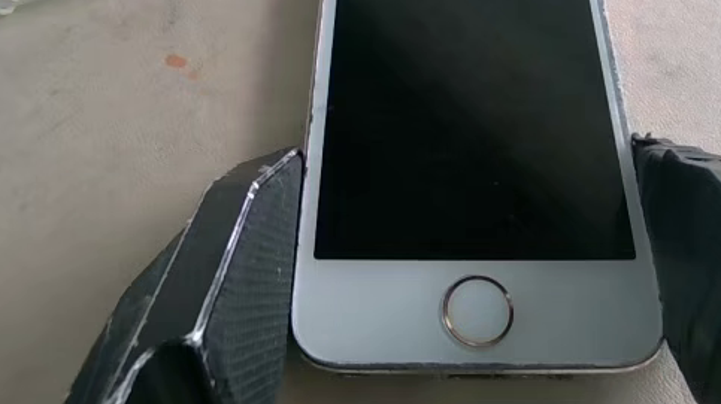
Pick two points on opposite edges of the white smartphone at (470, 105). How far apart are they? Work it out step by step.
Actual span ≈ 5.5 cm
Edges: (311, 105), (620, 105)
Span in pixels = 620 - 311 = 309 px
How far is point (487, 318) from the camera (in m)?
0.09
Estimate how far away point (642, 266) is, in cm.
9.0
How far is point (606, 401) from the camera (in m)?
0.09
